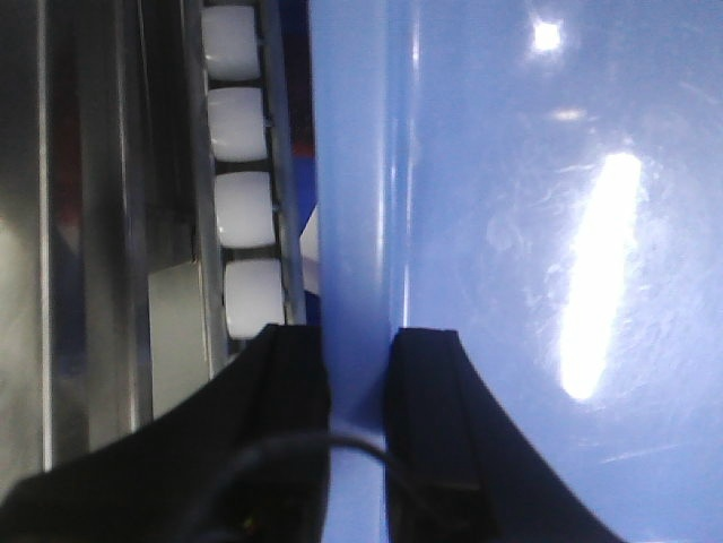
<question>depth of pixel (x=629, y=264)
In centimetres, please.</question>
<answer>That's 18.3 cm.</answer>
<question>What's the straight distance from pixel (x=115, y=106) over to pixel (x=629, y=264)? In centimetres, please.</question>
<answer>About 19.5 cm.</answer>
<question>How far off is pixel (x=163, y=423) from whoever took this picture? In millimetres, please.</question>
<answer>Approximately 74 mm.</answer>
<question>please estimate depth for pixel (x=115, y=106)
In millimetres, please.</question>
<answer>It's roughly 219 mm from the lens.</answer>
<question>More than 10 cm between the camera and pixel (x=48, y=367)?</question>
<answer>Yes</answer>
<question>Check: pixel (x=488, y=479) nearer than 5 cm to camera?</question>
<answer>No</answer>
